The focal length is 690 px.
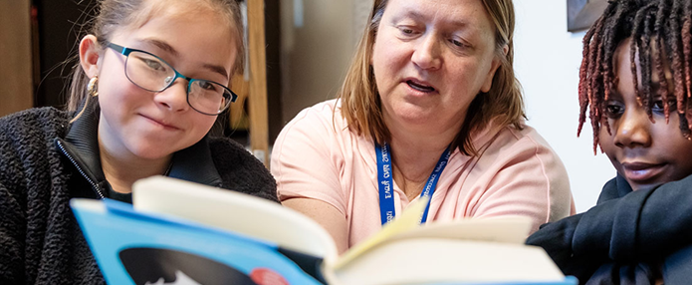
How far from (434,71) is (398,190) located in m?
0.23

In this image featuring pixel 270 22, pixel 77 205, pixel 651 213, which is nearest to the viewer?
pixel 77 205

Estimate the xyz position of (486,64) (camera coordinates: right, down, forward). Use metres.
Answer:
(0.25, -0.14, 1.21)

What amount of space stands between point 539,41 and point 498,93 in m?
0.61

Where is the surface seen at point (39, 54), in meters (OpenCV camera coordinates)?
(-1.09, -0.32, 2.57)

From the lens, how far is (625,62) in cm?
90

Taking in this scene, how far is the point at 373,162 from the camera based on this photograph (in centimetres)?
125

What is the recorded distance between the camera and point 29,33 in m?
2.36

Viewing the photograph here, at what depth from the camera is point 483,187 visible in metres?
1.17

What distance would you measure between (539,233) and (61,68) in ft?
6.94

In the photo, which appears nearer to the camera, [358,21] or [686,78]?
[686,78]

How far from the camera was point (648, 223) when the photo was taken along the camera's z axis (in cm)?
81

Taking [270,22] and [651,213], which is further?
[270,22]

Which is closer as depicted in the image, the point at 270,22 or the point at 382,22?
the point at 382,22

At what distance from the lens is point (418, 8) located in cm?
116

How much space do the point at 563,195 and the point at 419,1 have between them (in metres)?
0.42

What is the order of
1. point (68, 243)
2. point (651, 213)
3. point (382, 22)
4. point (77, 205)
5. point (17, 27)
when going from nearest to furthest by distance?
point (77, 205) < point (651, 213) < point (68, 243) < point (382, 22) < point (17, 27)

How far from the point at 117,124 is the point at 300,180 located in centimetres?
33

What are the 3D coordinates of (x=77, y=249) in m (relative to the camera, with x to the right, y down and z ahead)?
(-0.36, 0.14, 0.97)

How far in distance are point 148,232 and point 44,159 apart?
1.68 ft

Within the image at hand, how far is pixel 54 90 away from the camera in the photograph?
8.71 feet

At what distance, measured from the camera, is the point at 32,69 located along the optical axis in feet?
8.00

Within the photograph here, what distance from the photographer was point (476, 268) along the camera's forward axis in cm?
50
